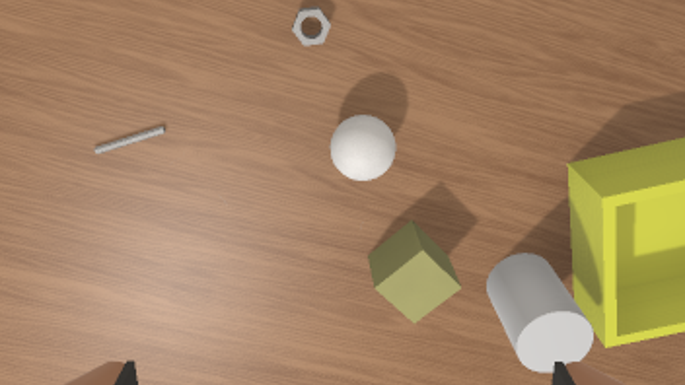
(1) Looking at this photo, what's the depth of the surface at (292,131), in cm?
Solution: roughly 39.1 centimetres
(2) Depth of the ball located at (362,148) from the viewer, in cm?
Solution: roughly 35.8 centimetres
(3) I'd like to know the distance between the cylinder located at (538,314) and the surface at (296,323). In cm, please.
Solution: roughly 17.2 centimetres
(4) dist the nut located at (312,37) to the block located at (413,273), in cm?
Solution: roughly 15.8 centimetres
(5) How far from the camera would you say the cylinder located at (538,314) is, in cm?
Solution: roughly 38.4 centimetres
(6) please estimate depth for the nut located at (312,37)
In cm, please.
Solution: roughly 36.0 centimetres
